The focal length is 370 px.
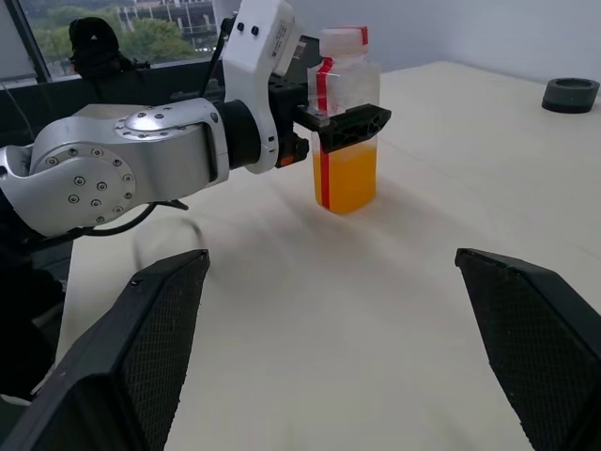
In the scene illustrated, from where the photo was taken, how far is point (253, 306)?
26.6 centimetres

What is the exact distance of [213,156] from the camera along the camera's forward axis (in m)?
0.26

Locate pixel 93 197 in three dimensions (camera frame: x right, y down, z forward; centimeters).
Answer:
(-12.4, -1.8, 23.0)

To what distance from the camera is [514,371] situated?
0.254ft

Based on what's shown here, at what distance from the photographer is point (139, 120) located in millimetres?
241

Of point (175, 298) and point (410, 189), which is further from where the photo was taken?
point (410, 189)

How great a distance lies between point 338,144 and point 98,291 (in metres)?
0.23

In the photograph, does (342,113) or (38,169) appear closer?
(38,169)

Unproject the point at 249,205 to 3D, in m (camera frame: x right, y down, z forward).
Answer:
(-0.044, -0.022, 0.387)

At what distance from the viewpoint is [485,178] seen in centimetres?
40.2

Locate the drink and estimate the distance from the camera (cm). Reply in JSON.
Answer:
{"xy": [346, 178], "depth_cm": 34.8}

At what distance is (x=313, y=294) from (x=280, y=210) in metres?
0.12

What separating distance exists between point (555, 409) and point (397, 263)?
0.23 m

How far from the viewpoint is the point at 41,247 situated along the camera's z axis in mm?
246

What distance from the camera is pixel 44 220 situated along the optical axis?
22.6cm

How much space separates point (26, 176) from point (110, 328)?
0.21 metres

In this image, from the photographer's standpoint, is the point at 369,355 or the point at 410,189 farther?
the point at 410,189

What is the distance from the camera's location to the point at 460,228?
33.0 cm
